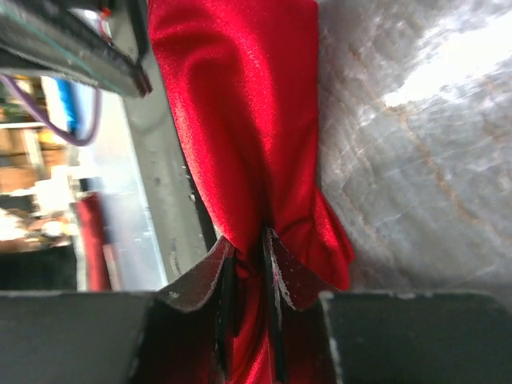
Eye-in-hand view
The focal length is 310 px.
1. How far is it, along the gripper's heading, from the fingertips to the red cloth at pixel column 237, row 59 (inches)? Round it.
About 1 inch.
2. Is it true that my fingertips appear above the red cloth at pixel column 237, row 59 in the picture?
No.
